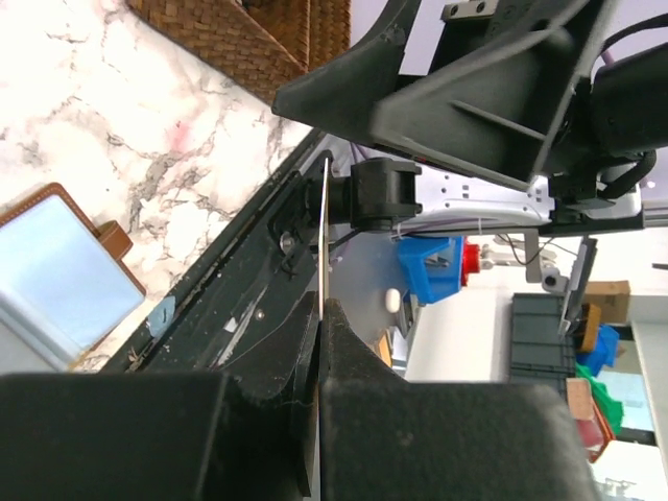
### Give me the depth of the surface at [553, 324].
253 cm

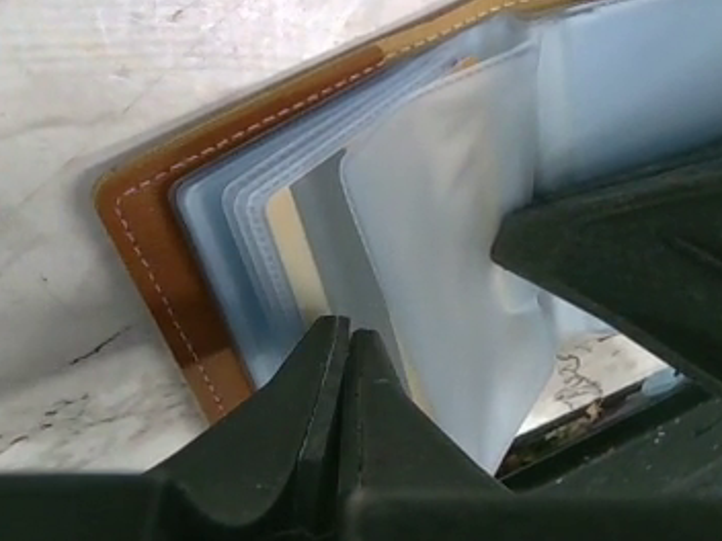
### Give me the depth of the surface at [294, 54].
14 cm

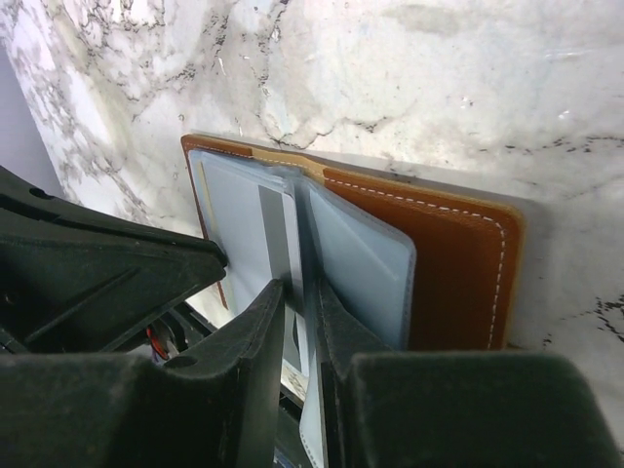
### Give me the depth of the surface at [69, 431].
3 cm

